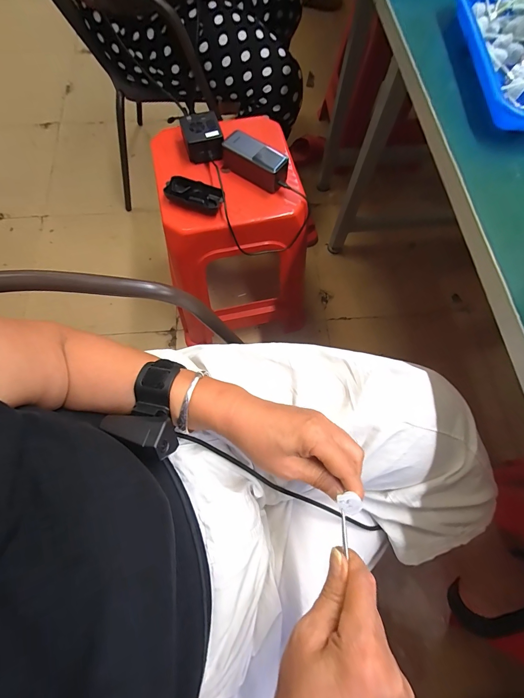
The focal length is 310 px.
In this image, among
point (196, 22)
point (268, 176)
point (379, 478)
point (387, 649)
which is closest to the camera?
point (387, 649)

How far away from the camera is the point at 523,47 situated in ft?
1.110

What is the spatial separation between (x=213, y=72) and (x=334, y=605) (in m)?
1.068

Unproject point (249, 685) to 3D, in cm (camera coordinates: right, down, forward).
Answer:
(-1.2, 32.6, 30.0)

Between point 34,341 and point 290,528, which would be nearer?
point 34,341

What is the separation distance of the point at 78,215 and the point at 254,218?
99.1 centimetres

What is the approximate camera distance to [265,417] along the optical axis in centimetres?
27.4

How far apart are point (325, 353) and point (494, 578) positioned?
1.634 ft

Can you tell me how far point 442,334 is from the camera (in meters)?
1.056

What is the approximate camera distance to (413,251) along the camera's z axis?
3.861 ft

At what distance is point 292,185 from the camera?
645mm

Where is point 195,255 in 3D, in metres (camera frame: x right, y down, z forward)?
(-0.137, -0.192, 0.638)

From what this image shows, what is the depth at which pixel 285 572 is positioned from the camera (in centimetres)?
33.6

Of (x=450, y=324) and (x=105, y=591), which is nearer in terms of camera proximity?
(x=105, y=591)

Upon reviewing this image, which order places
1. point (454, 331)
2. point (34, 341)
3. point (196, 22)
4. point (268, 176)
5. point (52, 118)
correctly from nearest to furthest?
1. point (34, 341)
2. point (268, 176)
3. point (196, 22)
4. point (454, 331)
5. point (52, 118)

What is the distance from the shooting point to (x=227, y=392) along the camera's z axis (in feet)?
0.963

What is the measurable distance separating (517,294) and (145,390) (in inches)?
13.30

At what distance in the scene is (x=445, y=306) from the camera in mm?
1097

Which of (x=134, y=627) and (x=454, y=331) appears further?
(x=454, y=331)

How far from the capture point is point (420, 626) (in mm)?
640

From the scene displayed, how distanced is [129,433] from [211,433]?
0.100 meters

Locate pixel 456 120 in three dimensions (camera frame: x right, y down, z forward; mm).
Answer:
(206, -242, 328)

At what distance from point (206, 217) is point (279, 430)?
48.4cm
